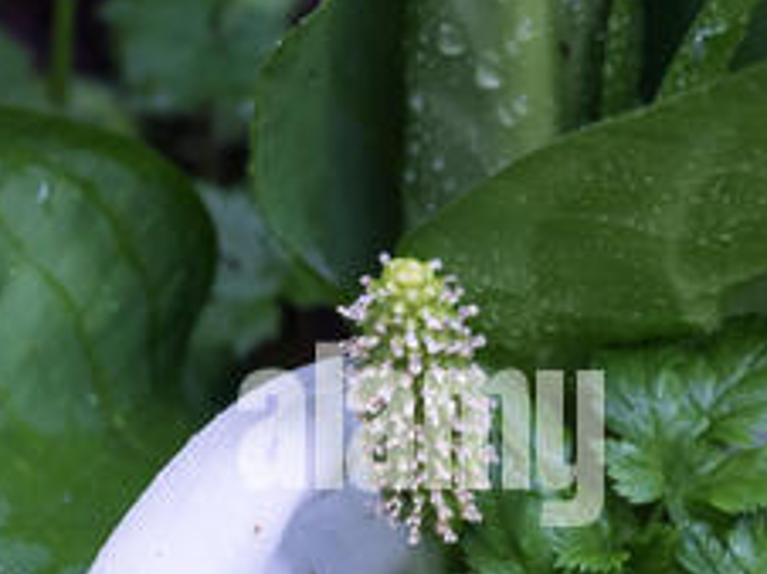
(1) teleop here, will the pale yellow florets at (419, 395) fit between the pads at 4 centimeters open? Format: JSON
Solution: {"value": true}
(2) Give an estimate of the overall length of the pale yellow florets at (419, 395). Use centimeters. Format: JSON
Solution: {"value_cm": 4.5}
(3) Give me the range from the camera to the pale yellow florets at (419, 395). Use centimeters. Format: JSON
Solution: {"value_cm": 41.2}
